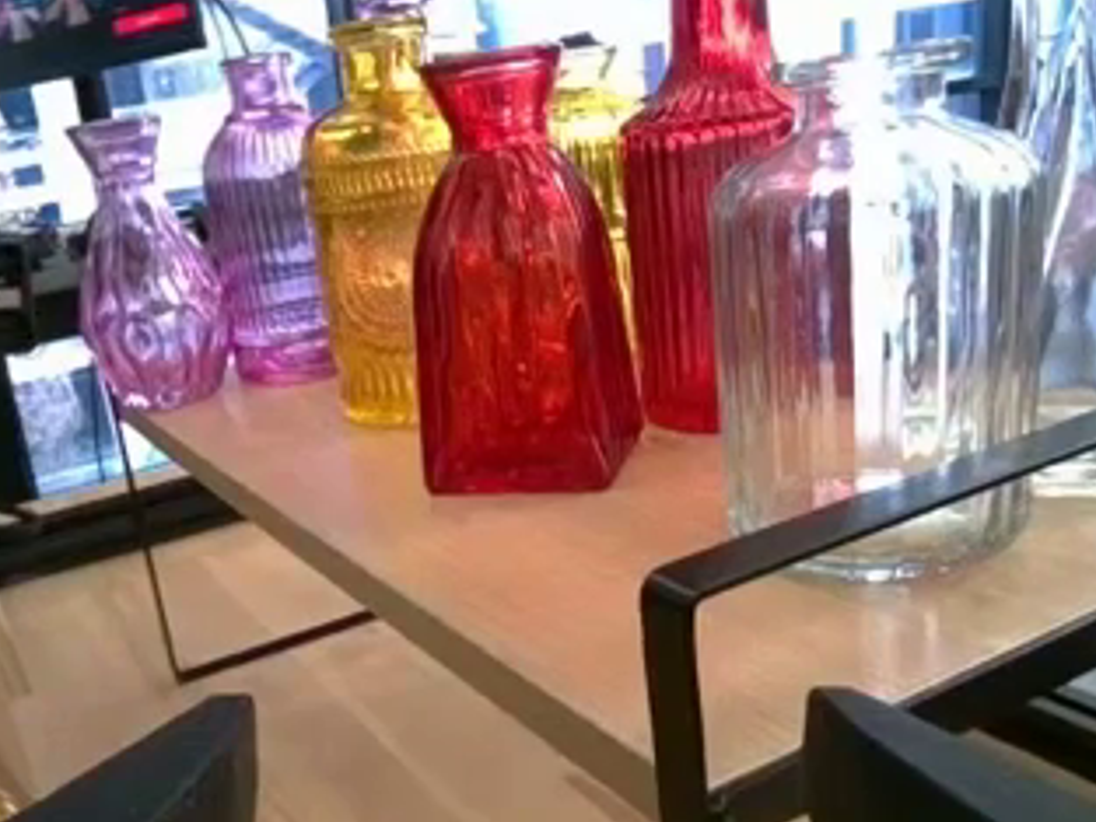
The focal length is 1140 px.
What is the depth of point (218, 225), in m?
0.464
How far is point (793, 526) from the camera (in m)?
0.166
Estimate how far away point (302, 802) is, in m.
0.446
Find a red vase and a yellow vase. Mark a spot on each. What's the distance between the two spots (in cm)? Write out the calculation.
Red vase: pixel (519, 309), depth ≈ 29.0 cm
Yellow vase: pixel (379, 141), depth ≈ 35.8 cm
Difference across the image ≈ 7.8 cm
Depth difference = 35.8 − 29.0 = 6.8 cm
Total distance = √(difference across the image² + depth difference²) = √(7.8² + 6.8²) = 10.3 cm
